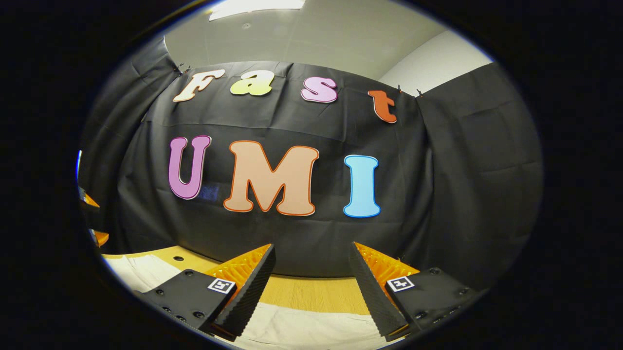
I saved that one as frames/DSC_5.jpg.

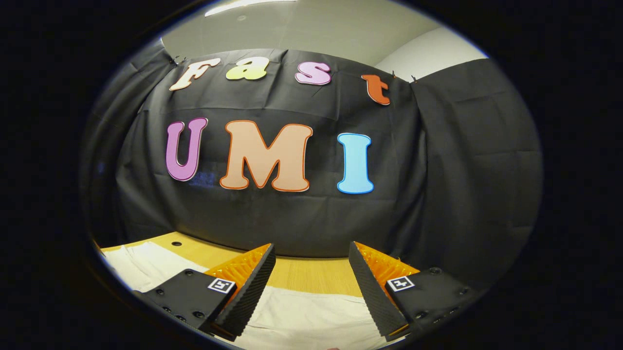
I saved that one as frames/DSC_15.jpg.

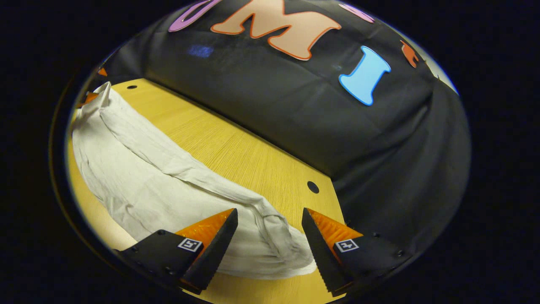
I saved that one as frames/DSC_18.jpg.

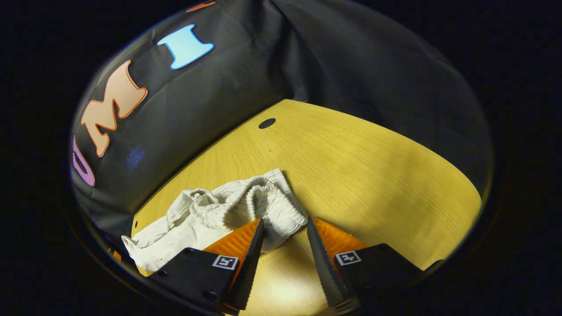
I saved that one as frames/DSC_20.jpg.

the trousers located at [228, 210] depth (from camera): 14.3 centimeters
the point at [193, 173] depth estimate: 37.2 centimeters
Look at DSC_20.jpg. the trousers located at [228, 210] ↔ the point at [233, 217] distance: 1.2 centimeters
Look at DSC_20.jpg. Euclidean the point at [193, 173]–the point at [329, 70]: 74.4 centimeters
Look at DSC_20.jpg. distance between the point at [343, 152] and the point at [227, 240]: 19.9 centimeters
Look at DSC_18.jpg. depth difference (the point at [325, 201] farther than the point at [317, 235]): 32.6 centimeters
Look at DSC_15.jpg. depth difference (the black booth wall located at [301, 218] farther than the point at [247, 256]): 50.2 centimeters
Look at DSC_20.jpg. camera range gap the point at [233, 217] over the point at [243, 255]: 7.6 centimeters
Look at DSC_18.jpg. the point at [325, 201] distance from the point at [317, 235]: 37.4 centimeters
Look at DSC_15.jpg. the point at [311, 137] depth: 64.6 centimeters
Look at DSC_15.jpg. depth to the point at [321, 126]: 65.7 centimeters
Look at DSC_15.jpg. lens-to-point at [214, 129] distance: 54.6 centimeters
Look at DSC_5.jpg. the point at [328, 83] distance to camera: 75.9 centimeters
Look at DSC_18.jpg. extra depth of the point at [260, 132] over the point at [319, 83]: 12.9 centimeters
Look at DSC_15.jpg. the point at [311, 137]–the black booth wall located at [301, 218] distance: 39.3 centimeters
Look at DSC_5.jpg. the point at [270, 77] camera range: 68.5 centimeters
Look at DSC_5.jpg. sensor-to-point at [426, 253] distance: 62.7 centimeters
